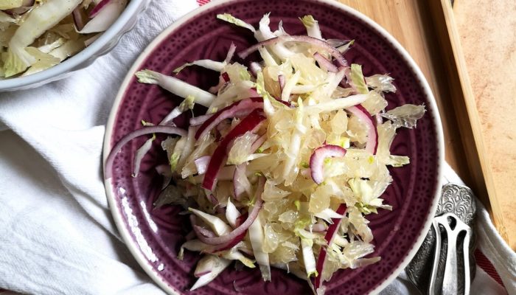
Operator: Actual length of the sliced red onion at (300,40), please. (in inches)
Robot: 2.4 in
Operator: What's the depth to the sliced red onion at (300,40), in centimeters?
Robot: 47.6 cm
